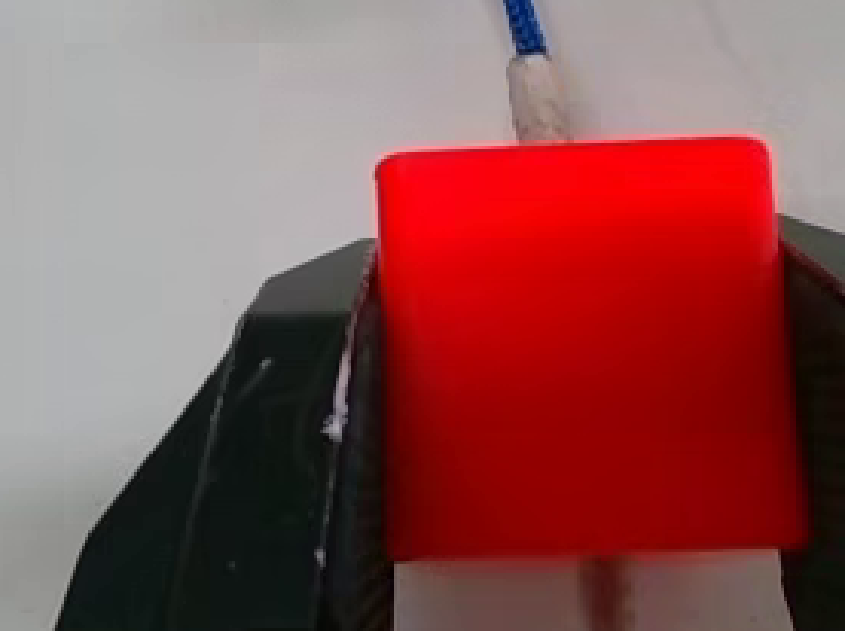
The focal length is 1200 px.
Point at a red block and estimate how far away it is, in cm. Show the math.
Pixel: (590, 345)
Opposite edges: (586, 140), (598, 554)
Size in the image = sqrt((598 - 586)**2 + (554 - 140)**2) = 414 px
Real size ~ 2.9 cm
Depth = focal length * real size / size in the image = 1200 * 2.9 / 414 = 8.4 cm
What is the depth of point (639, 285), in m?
0.083
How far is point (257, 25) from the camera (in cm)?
11.8
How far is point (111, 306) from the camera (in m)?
0.111
